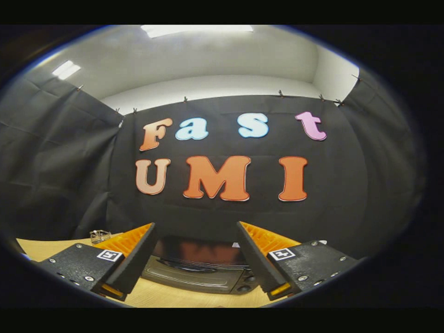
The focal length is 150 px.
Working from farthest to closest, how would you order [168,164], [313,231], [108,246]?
[168,164], [313,231], [108,246]

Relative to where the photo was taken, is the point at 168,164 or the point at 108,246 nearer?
the point at 108,246

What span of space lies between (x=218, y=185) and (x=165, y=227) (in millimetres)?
419

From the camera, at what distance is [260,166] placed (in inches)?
30.34

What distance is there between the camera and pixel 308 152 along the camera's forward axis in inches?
29.41

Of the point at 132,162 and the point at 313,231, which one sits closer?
the point at 313,231

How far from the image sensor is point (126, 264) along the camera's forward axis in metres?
0.054

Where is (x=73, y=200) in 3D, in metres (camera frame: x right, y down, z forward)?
(-1.026, 0.278, 0.617)

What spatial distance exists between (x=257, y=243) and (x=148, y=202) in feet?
2.890

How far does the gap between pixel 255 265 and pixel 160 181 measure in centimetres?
85.5

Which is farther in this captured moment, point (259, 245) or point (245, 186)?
point (245, 186)

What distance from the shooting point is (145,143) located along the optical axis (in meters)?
0.947

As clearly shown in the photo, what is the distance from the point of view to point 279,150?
78.0cm

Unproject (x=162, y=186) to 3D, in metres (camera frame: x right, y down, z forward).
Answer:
(-0.347, 0.138, 0.829)

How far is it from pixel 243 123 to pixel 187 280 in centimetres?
90.6

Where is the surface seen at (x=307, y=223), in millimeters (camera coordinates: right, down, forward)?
(471, 338, 643)

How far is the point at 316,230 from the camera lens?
61.9 centimetres

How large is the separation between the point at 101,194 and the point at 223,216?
931mm

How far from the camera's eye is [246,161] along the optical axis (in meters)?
0.789

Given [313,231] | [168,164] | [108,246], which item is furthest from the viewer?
[168,164]

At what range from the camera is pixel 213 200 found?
0.758 meters

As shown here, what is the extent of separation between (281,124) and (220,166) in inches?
18.54

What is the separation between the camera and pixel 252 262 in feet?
0.288
